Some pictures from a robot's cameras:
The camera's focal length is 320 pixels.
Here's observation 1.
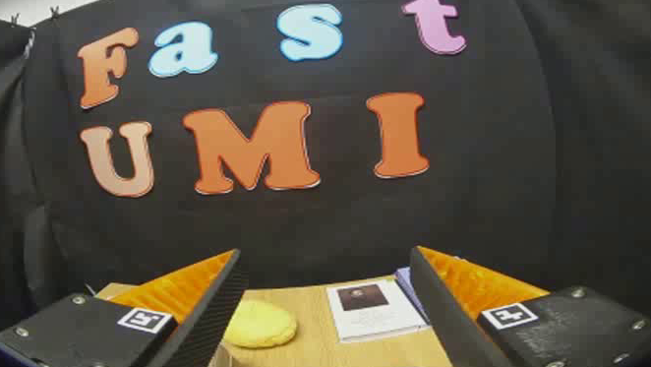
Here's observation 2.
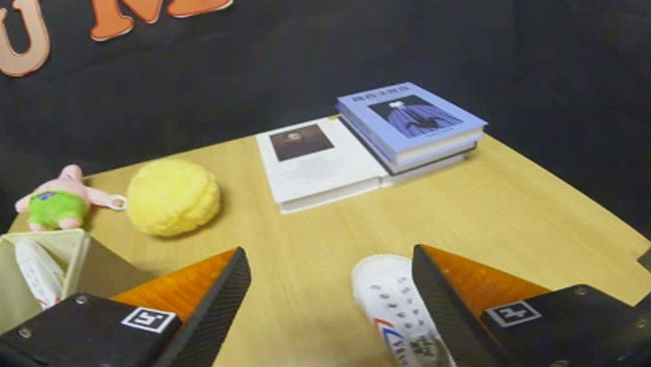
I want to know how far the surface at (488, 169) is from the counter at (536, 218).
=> ~5.5 in
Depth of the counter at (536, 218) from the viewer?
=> ~14.6 in
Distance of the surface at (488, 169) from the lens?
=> ~19.0 in
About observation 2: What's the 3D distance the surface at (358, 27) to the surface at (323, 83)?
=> ~7.4 in
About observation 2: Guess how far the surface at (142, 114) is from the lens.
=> ~27.4 in
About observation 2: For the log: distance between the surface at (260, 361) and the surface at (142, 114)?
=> ~27.6 in
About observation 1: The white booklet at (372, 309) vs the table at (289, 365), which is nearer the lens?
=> the table
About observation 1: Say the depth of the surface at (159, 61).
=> ~30.8 in
